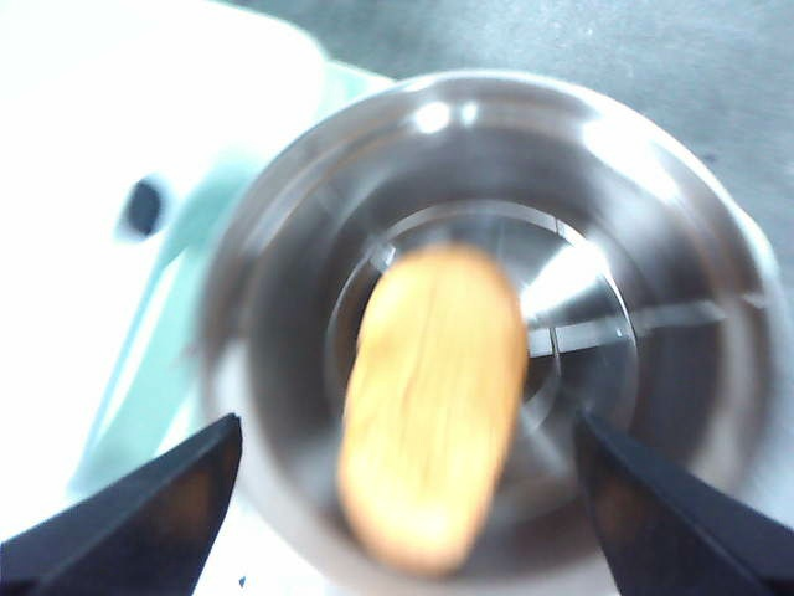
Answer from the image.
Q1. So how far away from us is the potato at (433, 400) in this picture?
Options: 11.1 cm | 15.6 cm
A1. 15.6 cm

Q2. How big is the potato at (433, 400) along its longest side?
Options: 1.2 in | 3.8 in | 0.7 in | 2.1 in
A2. 3.8 in

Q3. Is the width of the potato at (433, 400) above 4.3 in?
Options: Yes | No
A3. No

